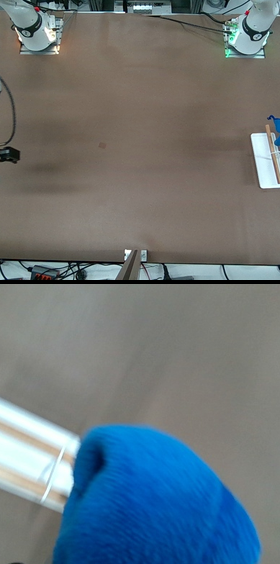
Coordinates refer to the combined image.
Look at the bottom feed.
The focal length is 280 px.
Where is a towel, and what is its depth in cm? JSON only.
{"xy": [153, 518], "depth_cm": 9.7}
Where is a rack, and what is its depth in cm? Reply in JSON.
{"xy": [12, 452], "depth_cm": 39.5}
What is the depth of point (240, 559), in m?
0.088
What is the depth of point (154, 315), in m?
0.462
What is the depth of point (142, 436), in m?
0.130
